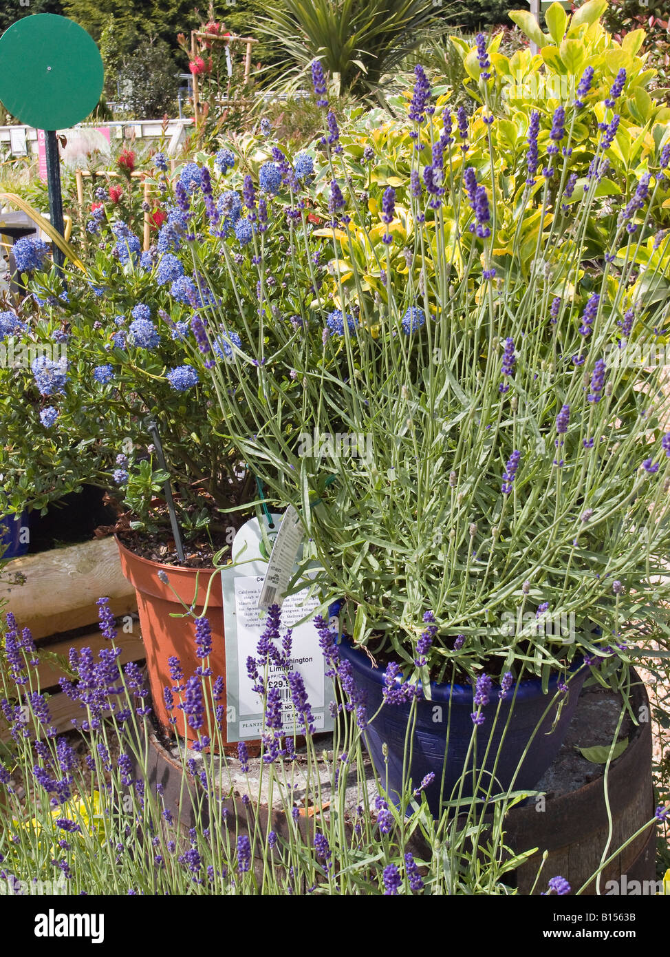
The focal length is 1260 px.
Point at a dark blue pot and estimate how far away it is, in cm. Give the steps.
Pixel: (460, 732)
Opposite edges: (364, 732), (565, 734)
Size in the image = sqrt((565 - 364)**2 + (734 - 732)**2) = 201 px
True size ~ 22.2 cm
Depth = focal length * true size / size in the image = 1260 * 22.2 / 201 = 139.2 cm
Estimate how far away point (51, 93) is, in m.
1.868
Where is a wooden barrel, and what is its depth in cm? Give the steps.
Pixel: (530, 825)
Opposite edges: (166, 806), (652, 814)
Size in the image = sqrt((652 - 166)**2 + (814 - 806)**2) = 486 px
True size ~ 54.0 cm
Depth = focal length * true size / size in the image = 1260 * 54.0 / 486 = 140.0 cm
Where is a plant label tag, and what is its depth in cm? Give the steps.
Pixel: (253, 627)
Opposite edges: (252, 520), (286, 734)
Size in the image = sqrt((286 - 252)**2 + (734 - 520)**2) = 217 px
True size ~ 26.7 cm
Depth = focal length * true size / size in the image = 1260 * 26.7 / 217 = 155.0 cm
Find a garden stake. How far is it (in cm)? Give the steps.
Pixel: (167, 492)
Opposite edges: (152, 422), (183, 564)
Size in the image = sqrt((183 - 152)**2 + (564 - 422)**2) = 145 px
True size ~ 17.7 cm
Depth = focal length * true size / size in the image = 1260 * 17.7 / 145 = 153.8 cm
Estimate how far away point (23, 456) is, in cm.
158.7
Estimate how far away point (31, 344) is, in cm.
161.6
